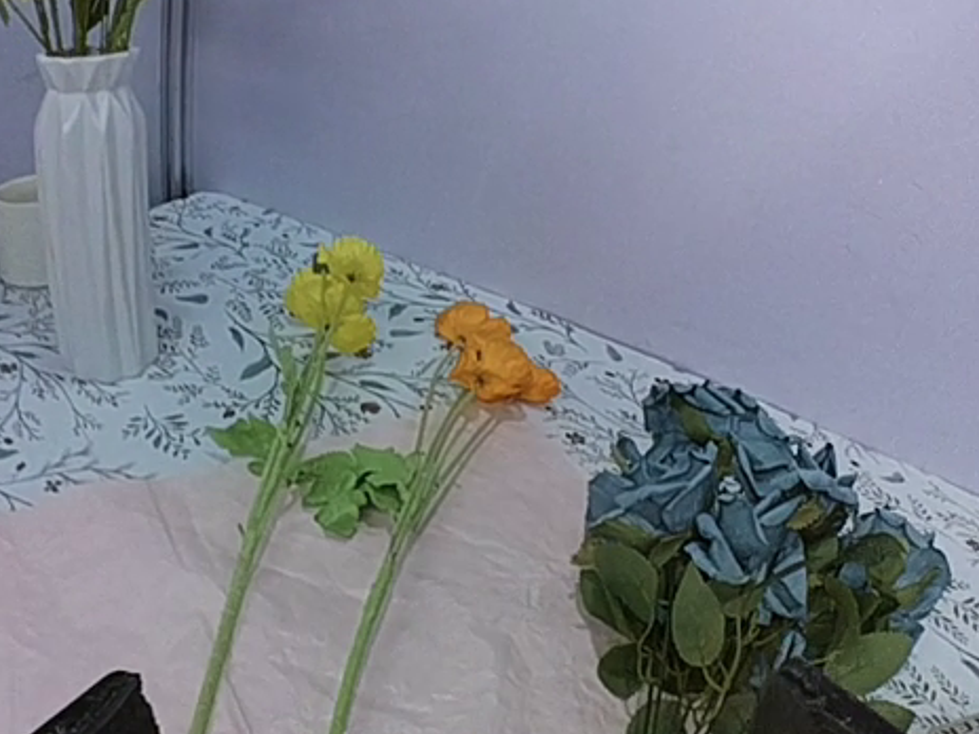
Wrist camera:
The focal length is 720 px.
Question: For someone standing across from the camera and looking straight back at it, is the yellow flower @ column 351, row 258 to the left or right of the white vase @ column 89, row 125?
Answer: left

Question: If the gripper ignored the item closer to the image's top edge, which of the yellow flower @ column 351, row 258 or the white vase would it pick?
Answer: the yellow flower

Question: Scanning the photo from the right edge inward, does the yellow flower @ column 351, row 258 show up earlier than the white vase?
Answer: yes

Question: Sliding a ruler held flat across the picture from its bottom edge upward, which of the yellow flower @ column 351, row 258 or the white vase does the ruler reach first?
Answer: the yellow flower

